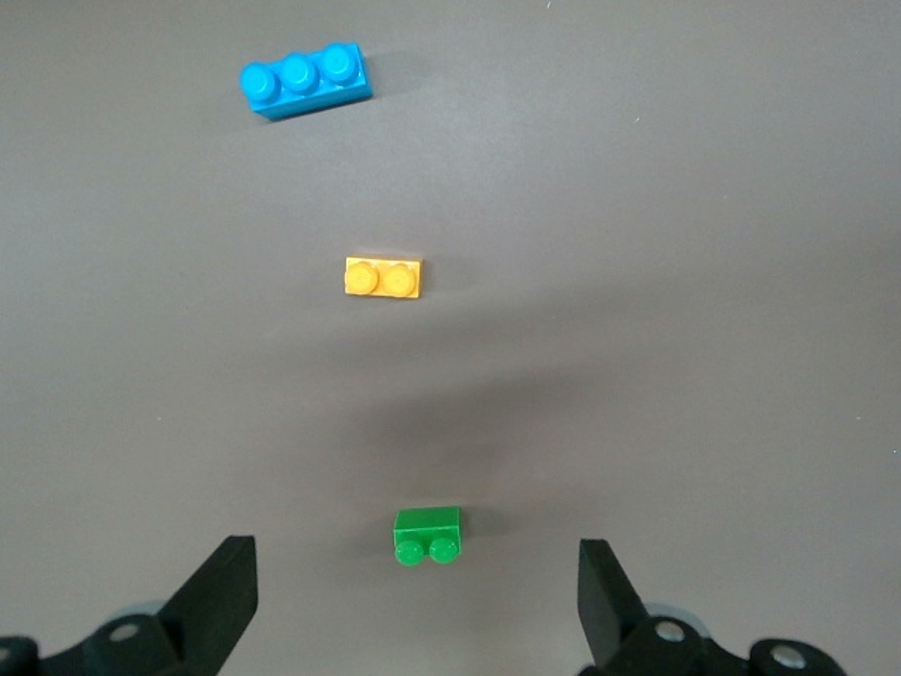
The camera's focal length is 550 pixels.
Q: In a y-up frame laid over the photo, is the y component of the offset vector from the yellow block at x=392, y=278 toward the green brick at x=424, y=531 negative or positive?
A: negative
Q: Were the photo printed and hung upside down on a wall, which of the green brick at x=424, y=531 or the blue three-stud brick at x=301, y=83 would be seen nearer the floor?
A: the blue three-stud brick
